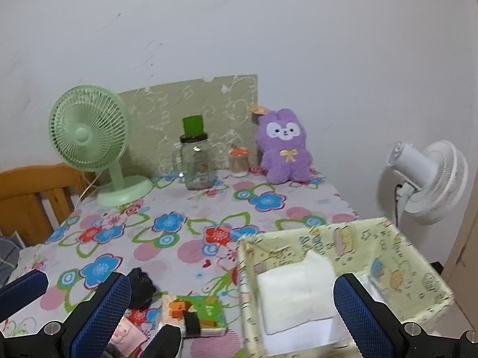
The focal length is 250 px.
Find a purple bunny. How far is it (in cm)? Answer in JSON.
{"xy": [284, 148], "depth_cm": 62.1}
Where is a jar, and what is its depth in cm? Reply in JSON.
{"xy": [195, 166], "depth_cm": 62.2}
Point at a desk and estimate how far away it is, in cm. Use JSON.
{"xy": [168, 235], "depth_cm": 47.4}
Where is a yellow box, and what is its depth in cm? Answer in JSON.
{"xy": [411, 292], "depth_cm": 21.1}
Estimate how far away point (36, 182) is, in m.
0.727
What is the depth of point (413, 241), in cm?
95.0
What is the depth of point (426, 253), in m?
0.999
